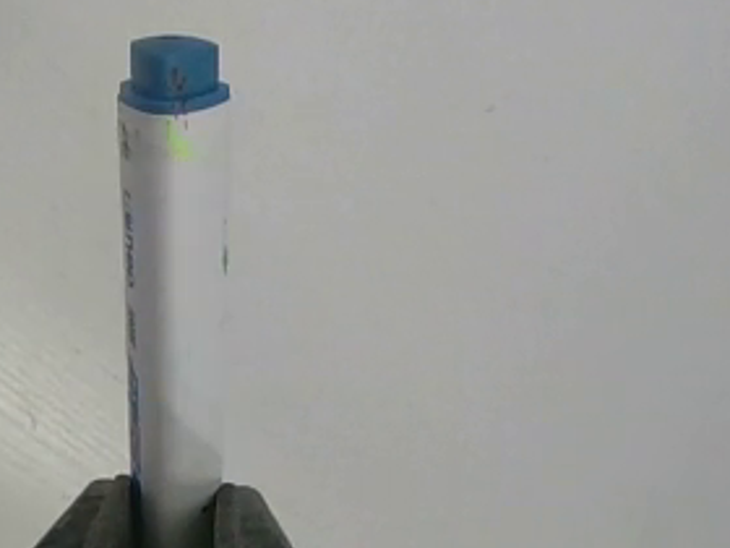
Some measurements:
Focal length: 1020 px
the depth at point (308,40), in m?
0.384
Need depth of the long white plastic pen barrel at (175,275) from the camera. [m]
0.114
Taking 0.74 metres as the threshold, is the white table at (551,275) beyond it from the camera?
no
